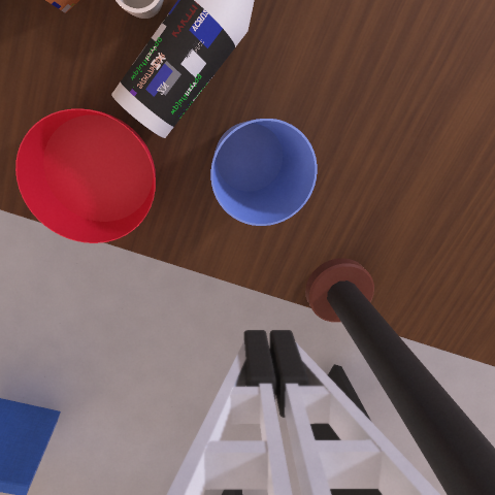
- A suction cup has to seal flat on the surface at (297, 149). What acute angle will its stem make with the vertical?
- 85°
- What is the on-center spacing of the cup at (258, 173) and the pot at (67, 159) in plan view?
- 17.6 centimeters
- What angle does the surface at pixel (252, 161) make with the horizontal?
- 0°
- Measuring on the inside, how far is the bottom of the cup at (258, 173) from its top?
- 10.1 centimeters
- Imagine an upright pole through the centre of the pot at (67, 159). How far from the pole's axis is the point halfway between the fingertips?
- 13.1 centimeters
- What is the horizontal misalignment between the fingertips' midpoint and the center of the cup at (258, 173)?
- 4.5 centimeters
